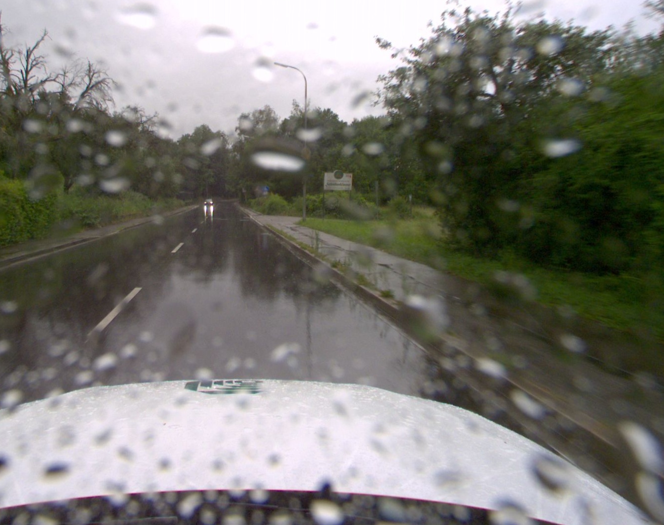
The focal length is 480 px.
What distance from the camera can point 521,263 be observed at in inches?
372

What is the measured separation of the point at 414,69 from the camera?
33.5 feet

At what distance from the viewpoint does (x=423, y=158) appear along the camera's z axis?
37.9 feet

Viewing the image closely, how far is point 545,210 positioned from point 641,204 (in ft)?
5.04

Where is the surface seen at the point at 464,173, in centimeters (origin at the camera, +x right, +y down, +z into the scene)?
(274, -197, 1133)

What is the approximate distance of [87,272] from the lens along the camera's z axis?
98.2 ft

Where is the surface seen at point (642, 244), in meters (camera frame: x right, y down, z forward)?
(3.49, -0.28, 6.69)

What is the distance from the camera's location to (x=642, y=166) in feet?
22.1

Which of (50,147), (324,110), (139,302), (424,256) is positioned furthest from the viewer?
(324,110)

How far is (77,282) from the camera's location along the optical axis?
97.1ft

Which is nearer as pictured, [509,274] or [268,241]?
[509,274]

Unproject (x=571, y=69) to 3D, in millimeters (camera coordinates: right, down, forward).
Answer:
(4498, -3770, 10335)

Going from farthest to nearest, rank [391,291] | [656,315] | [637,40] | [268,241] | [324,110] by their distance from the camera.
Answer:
[324,110] > [268,241] > [637,40] > [391,291] > [656,315]

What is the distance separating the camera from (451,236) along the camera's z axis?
12.0 meters

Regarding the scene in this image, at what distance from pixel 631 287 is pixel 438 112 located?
4.95 m

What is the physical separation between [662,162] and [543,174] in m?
1.63

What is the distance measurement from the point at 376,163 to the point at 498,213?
57654 mm

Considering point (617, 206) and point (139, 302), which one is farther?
point (617, 206)

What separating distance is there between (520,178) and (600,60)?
154 inches

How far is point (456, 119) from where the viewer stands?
10142 millimetres

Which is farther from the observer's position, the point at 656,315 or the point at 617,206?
the point at 617,206

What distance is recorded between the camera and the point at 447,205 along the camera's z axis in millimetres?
11838

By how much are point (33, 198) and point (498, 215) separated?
49.2 feet
